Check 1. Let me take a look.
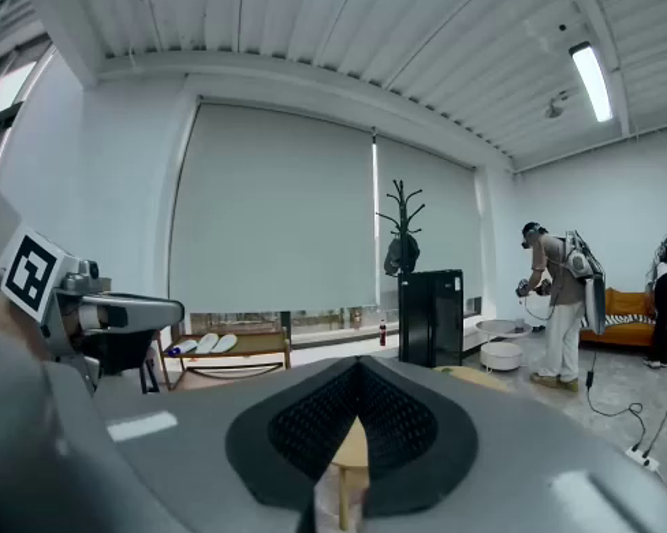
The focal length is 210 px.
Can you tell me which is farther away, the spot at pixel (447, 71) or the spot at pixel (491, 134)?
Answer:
The spot at pixel (491, 134).
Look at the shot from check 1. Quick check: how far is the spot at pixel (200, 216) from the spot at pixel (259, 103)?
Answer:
Roughly 1.15 m.
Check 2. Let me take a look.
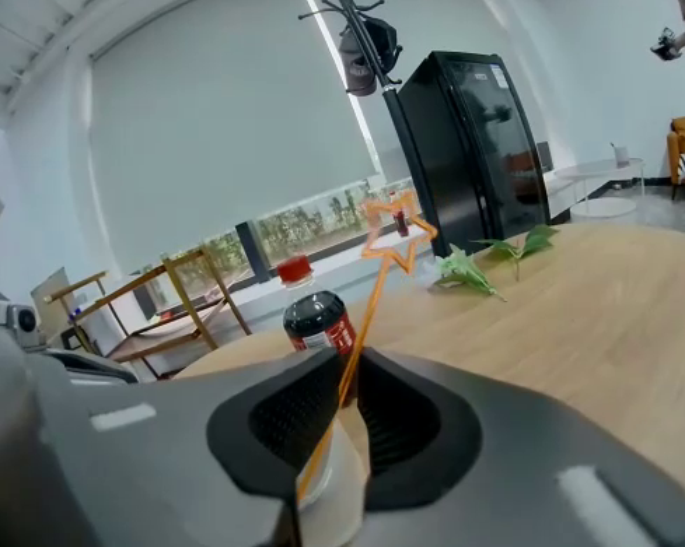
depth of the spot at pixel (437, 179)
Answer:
Roughly 0.72 m.
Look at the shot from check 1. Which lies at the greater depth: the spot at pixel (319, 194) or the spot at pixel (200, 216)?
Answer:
The spot at pixel (319, 194).
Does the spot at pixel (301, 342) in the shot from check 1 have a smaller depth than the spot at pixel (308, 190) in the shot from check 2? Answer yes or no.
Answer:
No.
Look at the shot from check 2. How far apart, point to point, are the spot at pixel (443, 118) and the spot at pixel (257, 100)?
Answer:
Roughly 0.98 m.
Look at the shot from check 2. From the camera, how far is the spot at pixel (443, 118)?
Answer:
Roughly 0.56 m.
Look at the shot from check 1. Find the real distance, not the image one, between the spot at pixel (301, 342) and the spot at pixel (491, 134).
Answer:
Roughly 3.38 m.
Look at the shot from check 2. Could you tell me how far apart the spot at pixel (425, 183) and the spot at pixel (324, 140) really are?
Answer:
Roughly 0.67 m.
